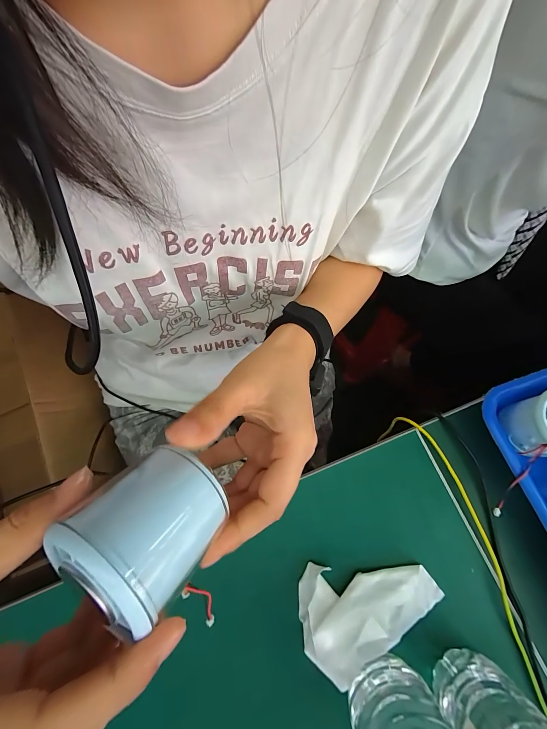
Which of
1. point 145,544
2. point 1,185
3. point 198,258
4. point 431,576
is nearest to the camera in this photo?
point 145,544

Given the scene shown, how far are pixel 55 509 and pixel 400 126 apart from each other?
0.942ft

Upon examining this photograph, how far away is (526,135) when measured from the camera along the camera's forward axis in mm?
288

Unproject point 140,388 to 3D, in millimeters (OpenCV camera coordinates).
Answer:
(-181, 33, 393)

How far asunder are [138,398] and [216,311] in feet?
0.611

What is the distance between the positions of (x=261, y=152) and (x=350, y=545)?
0.312 metres

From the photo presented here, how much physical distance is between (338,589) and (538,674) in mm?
162

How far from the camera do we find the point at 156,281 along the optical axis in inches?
9.03

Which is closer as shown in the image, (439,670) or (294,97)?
(294,97)

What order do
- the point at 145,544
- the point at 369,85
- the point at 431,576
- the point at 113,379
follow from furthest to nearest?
the point at 113,379
the point at 431,576
the point at 369,85
the point at 145,544

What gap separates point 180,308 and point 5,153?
145mm

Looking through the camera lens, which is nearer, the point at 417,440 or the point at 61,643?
the point at 61,643

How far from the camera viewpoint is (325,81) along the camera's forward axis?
0.518 feet

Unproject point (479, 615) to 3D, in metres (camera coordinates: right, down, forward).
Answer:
(0.173, 0.211, 0.242)

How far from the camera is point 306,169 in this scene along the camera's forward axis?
0.191 m

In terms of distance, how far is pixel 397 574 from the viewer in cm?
24.3

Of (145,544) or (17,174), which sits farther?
(17,174)

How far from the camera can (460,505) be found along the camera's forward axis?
26.2 centimetres

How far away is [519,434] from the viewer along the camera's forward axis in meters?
0.255

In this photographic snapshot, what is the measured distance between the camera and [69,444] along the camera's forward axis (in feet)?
1.268

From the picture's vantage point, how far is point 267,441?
0.195m

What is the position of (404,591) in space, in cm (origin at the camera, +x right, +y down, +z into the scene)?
(10.8, 18.8, 23.9)
